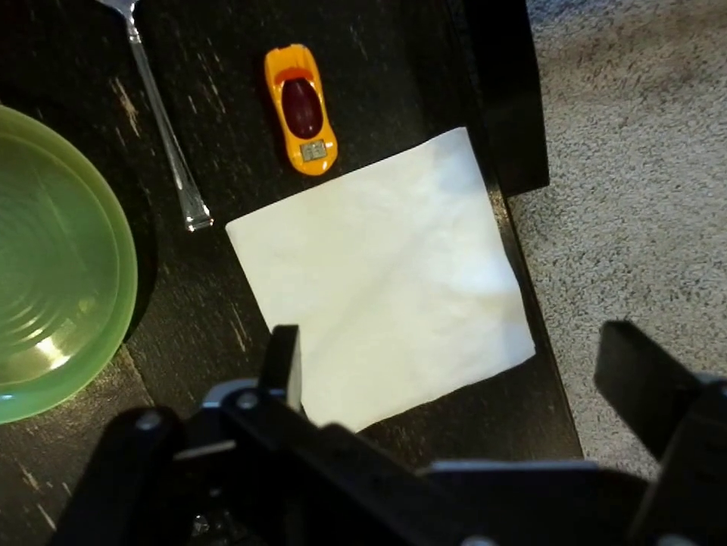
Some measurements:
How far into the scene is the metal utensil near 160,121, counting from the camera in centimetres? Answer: 31.9 cm
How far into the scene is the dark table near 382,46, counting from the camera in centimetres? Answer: 33.9 cm
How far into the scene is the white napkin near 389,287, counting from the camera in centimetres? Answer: 36.6 cm
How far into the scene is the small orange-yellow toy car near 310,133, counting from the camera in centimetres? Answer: 32.6 cm
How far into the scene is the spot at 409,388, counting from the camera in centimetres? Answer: 38.2 cm
